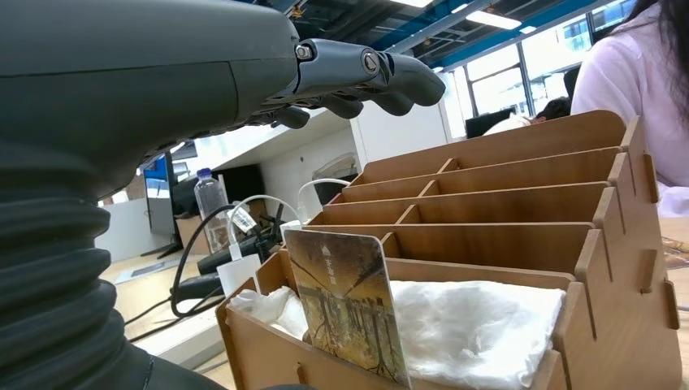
The point at <224, 318> sits 24 centimeters from the camera.
The point at <280, 278> sits 27 centimeters from the camera.
The depth of the point at <488, 146> is 22 centimeters.
